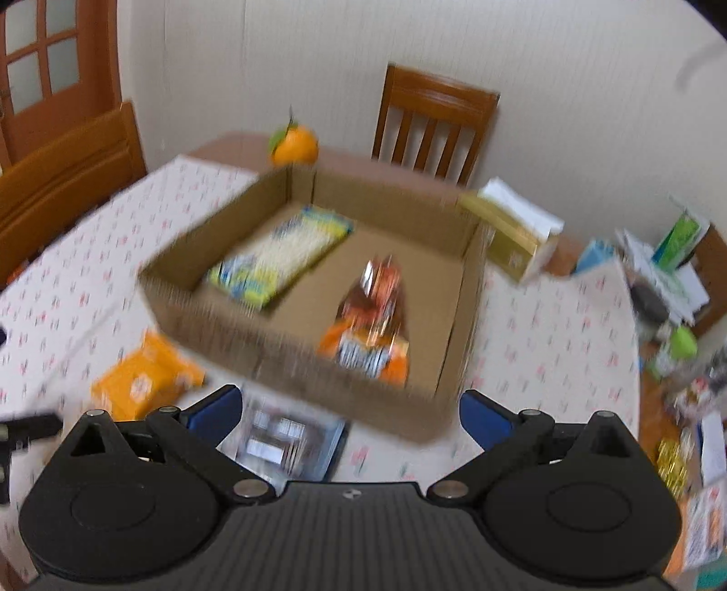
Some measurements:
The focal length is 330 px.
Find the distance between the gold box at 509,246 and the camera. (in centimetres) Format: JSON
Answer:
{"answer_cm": 38.0}
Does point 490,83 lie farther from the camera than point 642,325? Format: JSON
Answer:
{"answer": true}
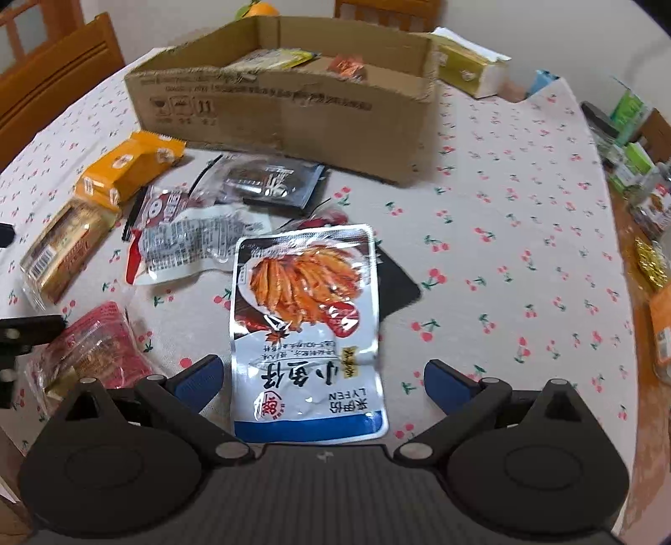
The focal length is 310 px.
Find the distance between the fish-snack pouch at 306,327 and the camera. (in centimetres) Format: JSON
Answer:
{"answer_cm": 15.1}
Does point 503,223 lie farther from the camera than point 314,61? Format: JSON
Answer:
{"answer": false}
